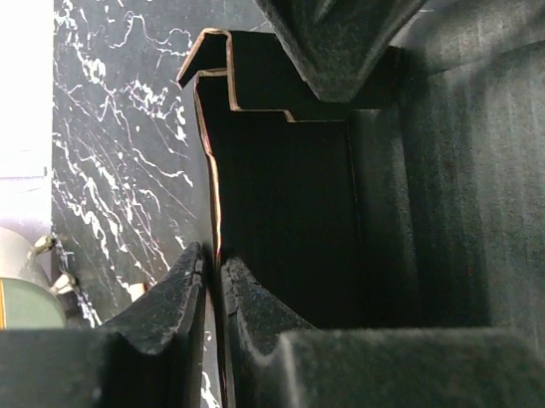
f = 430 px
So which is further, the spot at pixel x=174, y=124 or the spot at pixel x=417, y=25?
The spot at pixel x=174, y=124
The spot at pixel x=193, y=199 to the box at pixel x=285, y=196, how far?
5.8in
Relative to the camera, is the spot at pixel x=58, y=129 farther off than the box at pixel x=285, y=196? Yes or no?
Yes
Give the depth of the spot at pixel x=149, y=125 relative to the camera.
13.2in
